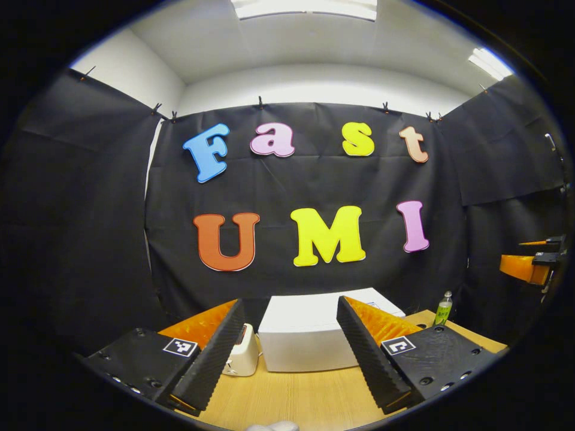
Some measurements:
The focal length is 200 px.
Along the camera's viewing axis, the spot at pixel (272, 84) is one hundred centimetres out.
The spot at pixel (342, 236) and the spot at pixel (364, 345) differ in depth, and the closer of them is the spot at pixel (364, 345).
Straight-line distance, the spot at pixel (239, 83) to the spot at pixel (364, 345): one hundred fifty-one centimetres.
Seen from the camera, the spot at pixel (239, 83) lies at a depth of one hundred centimetres.
